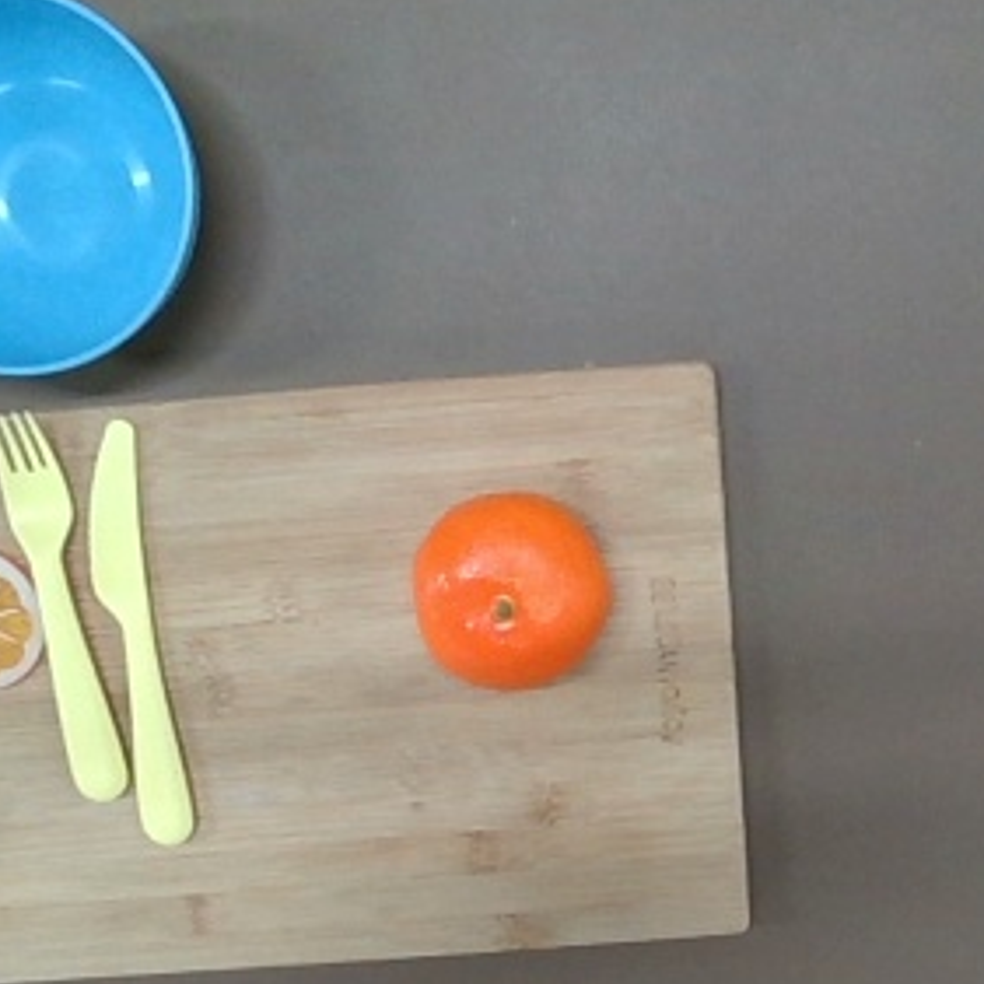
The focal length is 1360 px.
How wide is the orange near 513,579 from the gripper's point of view (millimeters)?
Approx. 72 millimeters.

i need the depth for the orange near 513,579
Measure in millimeters.
Approx. 493 millimeters.

